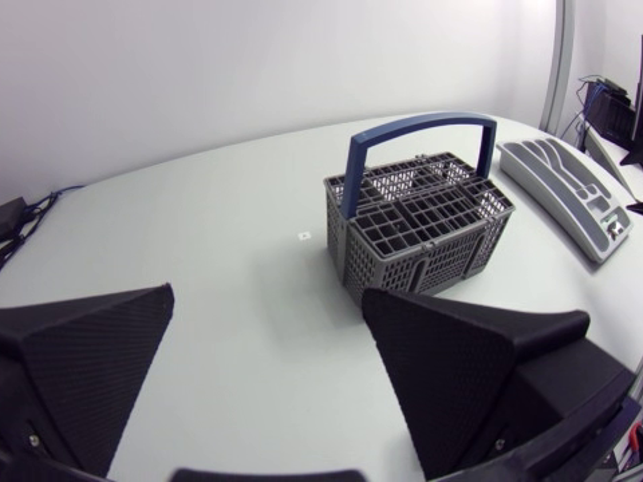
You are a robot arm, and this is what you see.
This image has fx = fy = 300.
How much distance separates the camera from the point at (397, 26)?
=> Approx. 650 millimeters.
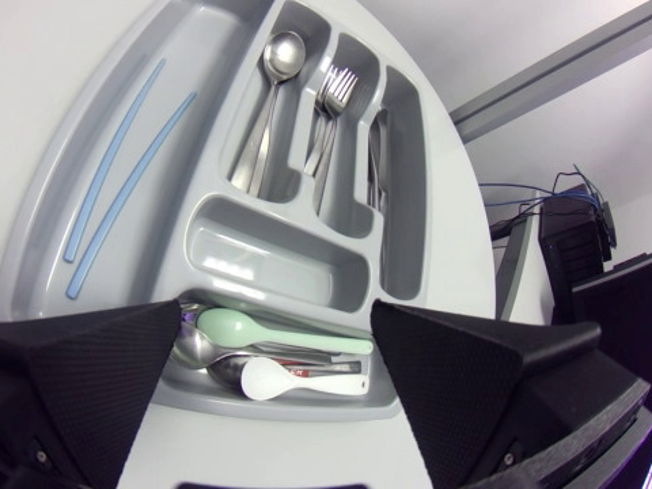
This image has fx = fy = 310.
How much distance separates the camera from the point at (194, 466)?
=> Approx. 152 millimeters.
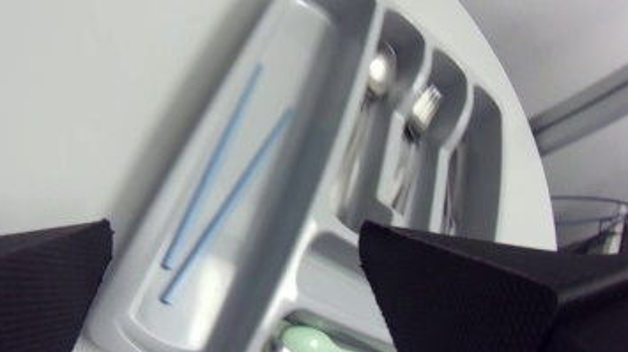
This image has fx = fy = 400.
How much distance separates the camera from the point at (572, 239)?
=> Approx. 1062 millimeters.
